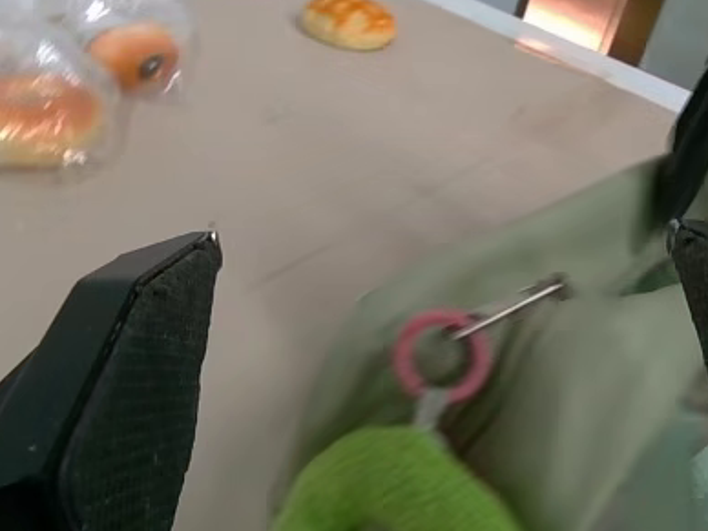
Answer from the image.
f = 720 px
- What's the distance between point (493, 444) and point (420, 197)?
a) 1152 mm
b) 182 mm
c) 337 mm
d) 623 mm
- c
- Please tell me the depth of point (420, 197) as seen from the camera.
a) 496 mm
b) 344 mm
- a
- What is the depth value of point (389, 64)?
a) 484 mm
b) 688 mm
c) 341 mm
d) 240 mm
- b
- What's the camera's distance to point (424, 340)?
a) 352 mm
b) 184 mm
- b
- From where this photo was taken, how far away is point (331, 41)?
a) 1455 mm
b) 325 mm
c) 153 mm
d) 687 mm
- d
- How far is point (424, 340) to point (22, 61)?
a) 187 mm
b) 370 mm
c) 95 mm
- b
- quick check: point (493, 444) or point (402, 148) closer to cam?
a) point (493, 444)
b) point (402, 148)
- a
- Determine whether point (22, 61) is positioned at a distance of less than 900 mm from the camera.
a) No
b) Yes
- b
